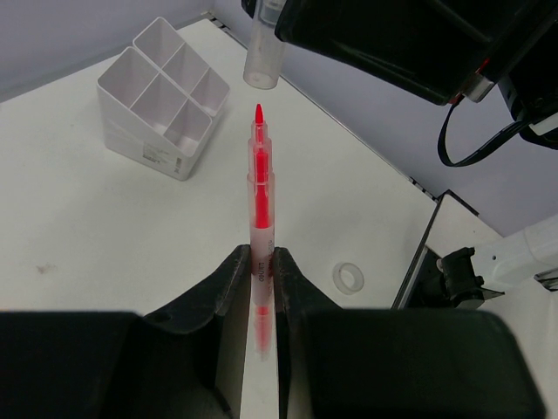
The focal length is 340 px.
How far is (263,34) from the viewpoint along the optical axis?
0.279 feet

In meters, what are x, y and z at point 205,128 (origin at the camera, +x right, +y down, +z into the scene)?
(-0.120, -0.147, 0.582)

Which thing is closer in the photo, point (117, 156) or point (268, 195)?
point (268, 195)

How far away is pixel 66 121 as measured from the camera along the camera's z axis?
1.790 ft

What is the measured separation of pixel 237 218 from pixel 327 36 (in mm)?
498

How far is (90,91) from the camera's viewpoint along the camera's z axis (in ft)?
1.936

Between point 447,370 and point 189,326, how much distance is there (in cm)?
4.7

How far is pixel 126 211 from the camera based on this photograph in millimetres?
510

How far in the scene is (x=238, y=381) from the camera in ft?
0.344

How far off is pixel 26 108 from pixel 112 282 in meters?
0.320

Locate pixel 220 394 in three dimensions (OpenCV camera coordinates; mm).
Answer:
(-12, 37, 70)

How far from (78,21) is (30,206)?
334 millimetres

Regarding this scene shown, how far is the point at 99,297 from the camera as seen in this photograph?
1.449 feet

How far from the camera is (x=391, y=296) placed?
0.606 metres

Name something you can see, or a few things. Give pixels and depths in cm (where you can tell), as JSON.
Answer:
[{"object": "pink pen", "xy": [259, 188], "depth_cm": 11.9}, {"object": "clear cap", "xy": [262, 61]}, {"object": "table", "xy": [87, 227], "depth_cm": 47.9}, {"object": "white organiser box", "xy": [139, 140], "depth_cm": 50.6}, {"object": "white tape ring", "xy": [348, 278]}]

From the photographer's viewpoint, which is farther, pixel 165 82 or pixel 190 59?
pixel 190 59

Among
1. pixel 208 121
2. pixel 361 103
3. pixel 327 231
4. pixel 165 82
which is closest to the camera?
pixel 165 82

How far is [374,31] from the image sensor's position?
0.092 m
